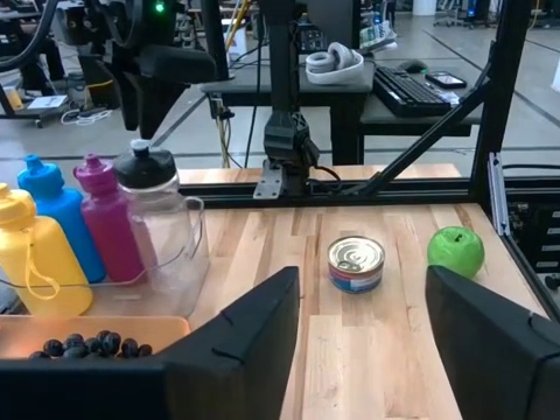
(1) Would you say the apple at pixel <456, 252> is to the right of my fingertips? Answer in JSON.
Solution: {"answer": true}
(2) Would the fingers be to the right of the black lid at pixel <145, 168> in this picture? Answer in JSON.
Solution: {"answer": true}
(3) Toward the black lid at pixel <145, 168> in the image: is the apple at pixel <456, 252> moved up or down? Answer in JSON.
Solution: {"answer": "up"}
